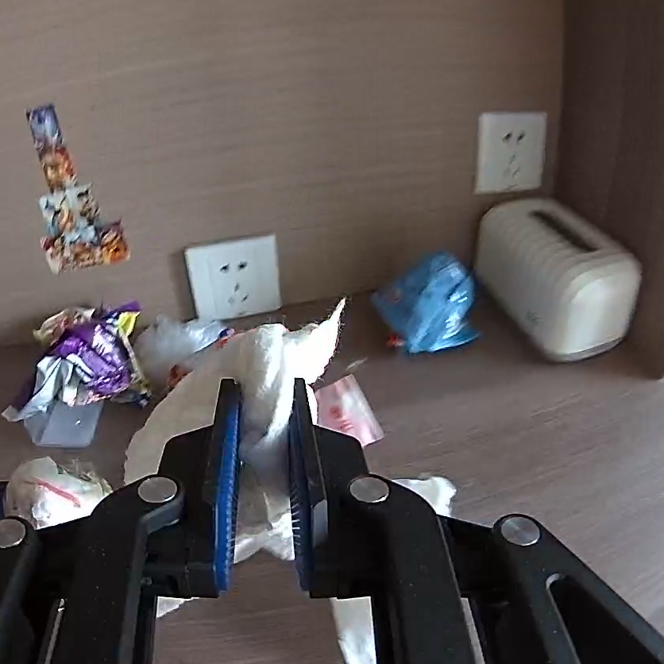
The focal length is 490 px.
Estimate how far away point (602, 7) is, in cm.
32.5
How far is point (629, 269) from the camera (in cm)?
34.5
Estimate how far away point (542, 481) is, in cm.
28.8
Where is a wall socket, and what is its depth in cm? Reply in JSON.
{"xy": [231, 275], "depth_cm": 47.9}
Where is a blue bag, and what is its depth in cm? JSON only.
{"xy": [425, 306], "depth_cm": 39.6}
